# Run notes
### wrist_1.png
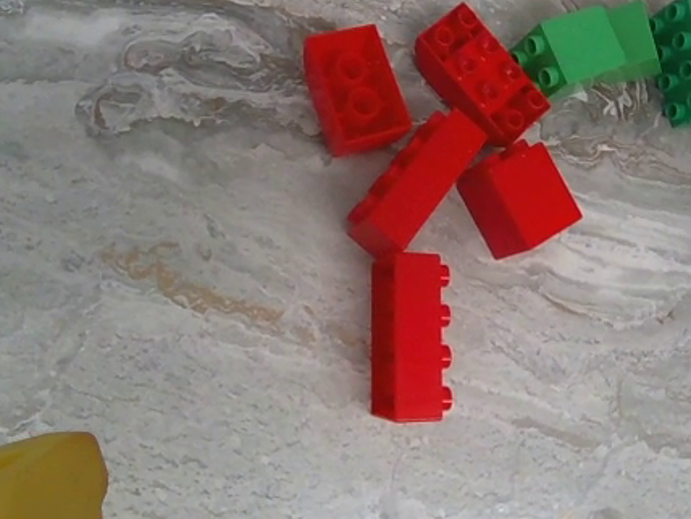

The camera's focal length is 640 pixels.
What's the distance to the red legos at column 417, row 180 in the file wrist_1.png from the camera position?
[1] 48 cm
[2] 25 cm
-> 2
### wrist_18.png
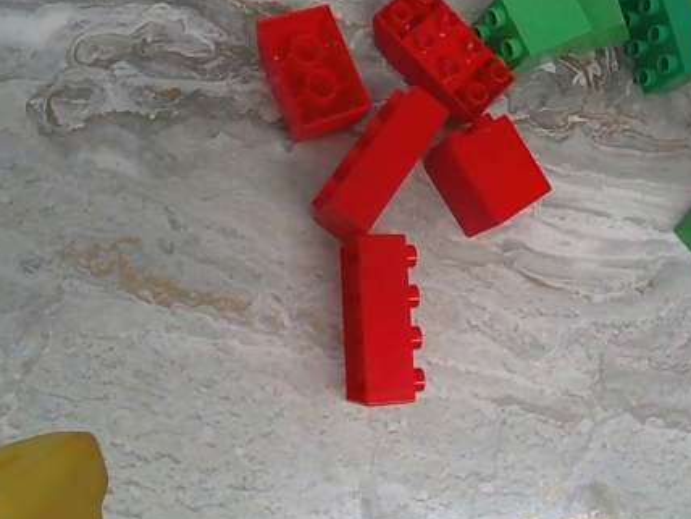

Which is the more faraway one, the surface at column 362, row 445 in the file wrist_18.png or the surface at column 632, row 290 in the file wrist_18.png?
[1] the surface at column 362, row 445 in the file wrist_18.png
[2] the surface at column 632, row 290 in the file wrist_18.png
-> 2
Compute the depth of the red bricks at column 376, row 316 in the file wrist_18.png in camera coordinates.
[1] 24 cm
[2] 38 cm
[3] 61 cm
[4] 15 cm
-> 1
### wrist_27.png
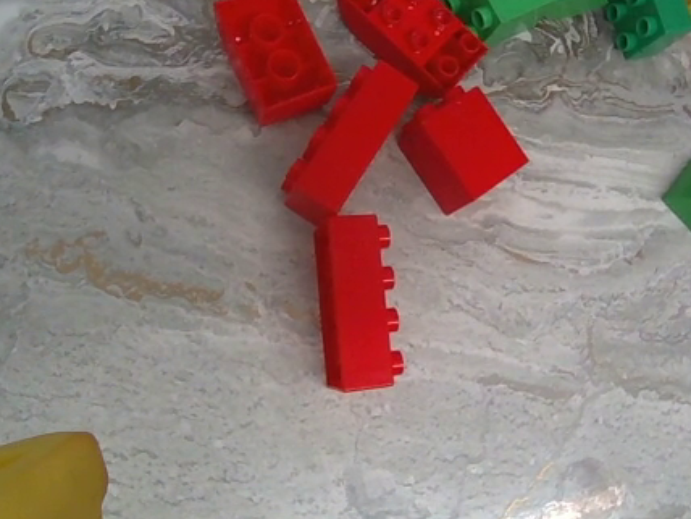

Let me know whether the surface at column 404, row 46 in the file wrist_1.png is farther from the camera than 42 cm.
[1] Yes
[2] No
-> 2
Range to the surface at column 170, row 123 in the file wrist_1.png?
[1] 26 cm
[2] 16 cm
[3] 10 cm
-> 1
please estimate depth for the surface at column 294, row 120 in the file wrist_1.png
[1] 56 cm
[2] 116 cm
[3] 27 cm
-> 3
